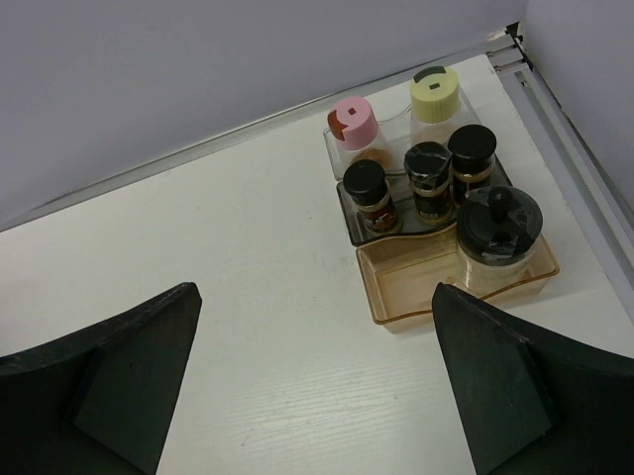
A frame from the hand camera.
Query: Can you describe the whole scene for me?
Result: Two dark gripper fingers reach in from the bottom of the view over a white tabletop. Toward the upper right, several small jars with black, pink and yellow lids stand together in a translucent organizer, along with a wider jar with a black knobbed lid. Plain greyish panels and metal framing border the table.
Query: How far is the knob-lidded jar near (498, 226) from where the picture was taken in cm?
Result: 29.5 centimeters
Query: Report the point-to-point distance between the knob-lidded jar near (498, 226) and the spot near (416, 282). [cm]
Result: 13.4 centimeters
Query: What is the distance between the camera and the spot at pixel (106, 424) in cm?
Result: 8.6 centimeters
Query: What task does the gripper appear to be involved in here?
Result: It seems to be arranging or picking up small jars kept in an organizer on a white table.
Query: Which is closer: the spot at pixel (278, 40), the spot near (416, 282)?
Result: The spot near (416, 282)
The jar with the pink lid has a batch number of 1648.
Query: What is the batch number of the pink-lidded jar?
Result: The pink-lidded jar's batch number is 1648.
